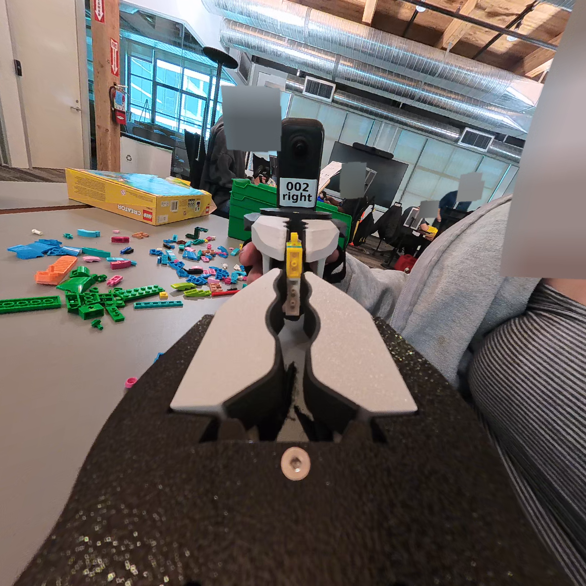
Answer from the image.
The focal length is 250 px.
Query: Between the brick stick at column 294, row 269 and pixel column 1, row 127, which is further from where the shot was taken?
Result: pixel column 1, row 127
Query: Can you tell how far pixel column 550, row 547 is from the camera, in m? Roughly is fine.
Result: 0.17
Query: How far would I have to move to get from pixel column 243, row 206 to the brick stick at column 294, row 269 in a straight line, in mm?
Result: 478
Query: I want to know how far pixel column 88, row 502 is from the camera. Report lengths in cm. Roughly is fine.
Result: 5
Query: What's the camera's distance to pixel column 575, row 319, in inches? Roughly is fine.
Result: 8
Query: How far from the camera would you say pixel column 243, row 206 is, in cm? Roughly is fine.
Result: 56
